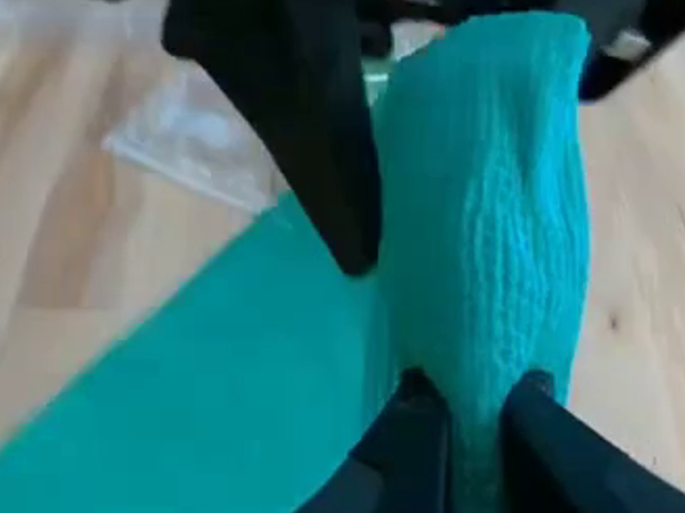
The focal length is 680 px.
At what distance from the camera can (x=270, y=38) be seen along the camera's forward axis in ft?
0.471

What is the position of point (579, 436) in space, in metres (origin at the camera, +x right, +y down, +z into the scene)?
(0.028, 0.022, 0.078)

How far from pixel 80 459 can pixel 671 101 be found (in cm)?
42.7

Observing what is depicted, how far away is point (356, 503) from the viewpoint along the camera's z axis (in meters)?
0.064

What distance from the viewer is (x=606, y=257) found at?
36.8cm

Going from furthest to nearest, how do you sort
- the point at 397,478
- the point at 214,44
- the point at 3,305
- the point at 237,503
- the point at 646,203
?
1. the point at 646,203
2. the point at 3,305
3. the point at 237,503
4. the point at 214,44
5. the point at 397,478

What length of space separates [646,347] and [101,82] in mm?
332

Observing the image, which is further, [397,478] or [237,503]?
[237,503]

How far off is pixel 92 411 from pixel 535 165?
23.4 cm

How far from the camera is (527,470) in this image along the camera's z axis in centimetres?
7.4

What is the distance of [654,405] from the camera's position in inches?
12.44

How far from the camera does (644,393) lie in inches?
12.57

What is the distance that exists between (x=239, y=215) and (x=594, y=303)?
0.191 m

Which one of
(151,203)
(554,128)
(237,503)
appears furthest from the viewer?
(151,203)

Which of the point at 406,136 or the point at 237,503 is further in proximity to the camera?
the point at 237,503

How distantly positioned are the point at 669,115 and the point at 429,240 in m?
0.414

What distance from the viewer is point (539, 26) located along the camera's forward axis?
0.118 m

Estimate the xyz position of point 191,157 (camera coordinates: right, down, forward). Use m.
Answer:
(-0.080, -0.053, 0.374)

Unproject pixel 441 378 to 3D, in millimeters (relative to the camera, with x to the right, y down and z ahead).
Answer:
(14, 18, 96)

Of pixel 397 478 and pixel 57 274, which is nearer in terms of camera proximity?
pixel 397 478

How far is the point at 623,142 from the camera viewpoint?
42.8 centimetres

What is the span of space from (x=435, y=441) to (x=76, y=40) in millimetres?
406

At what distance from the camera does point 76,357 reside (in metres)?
0.299
